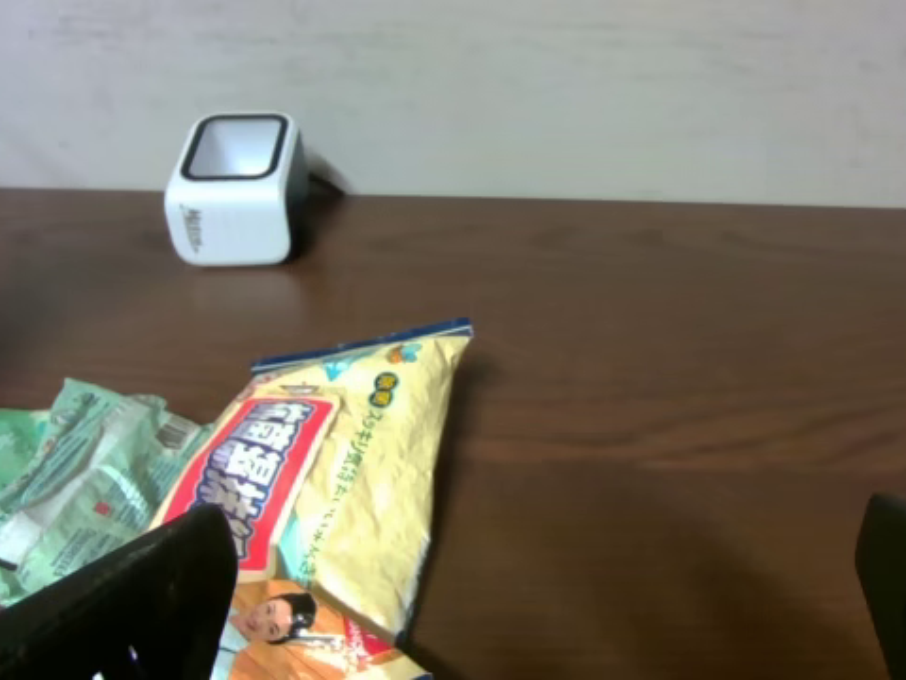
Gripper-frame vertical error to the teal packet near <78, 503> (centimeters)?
8.7 down
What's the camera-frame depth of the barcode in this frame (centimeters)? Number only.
29.3
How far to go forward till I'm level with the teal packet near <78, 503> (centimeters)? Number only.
11.7
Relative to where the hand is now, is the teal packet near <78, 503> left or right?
left
